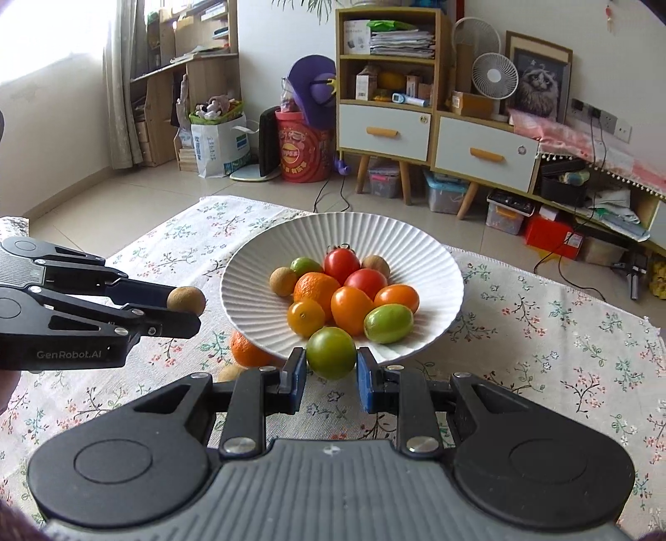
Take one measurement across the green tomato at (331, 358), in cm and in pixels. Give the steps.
Actual span ≈ 2.4 cm
Endpoints: (331, 327), (331, 379)
Apparent span = 379 - 327 = 52 px
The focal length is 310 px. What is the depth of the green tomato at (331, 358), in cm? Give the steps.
Depth = focal length × actual span / apparent span = 310 × 2.4 / 52 = 14.3 cm
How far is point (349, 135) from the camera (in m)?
1.11
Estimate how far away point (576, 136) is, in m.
0.73
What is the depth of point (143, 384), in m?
0.22
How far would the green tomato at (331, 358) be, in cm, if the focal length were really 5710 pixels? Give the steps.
Depth = focal length × actual span / apparent span = 5710 × 2.4 / 52 = 263.5 cm
